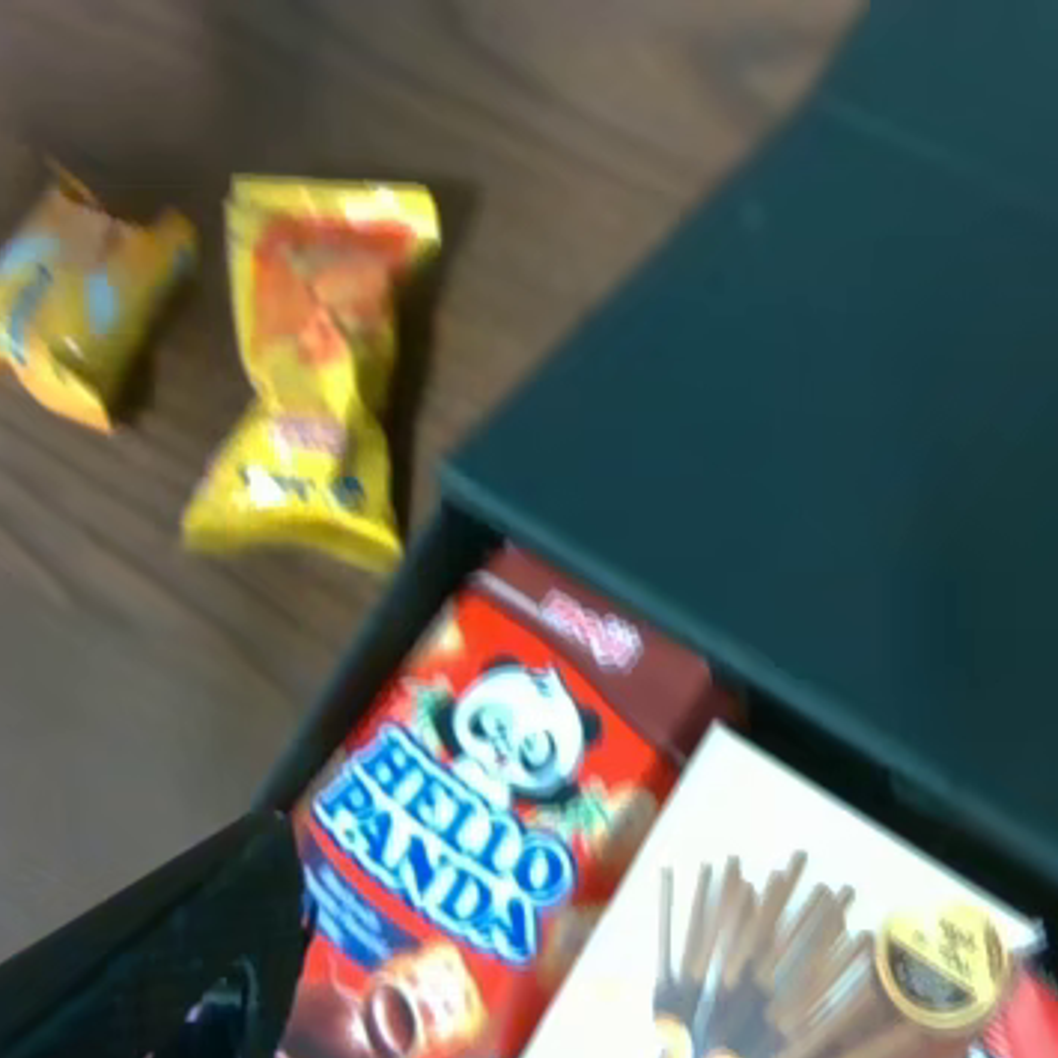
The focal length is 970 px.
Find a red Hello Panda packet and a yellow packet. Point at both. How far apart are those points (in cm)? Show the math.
Red Hello Panda packet: at (478, 809), depth ~ 21.3 cm
Yellow packet: at (87, 269), depth ~ 30.8 cm
Gap across the image ~ 20.5 cm
Depth gap = 30.8 - 21.3 = 9.5 cm
Straight-line distance = sqrt(gap across the image**2 + depth gap**2) = sqrt(20.5**2 + 9.5**2) = 22.6 cm
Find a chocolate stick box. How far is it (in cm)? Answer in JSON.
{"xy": [794, 949], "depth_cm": 19.8}
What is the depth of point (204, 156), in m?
0.34
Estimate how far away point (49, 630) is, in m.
0.32
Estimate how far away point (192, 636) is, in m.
0.31
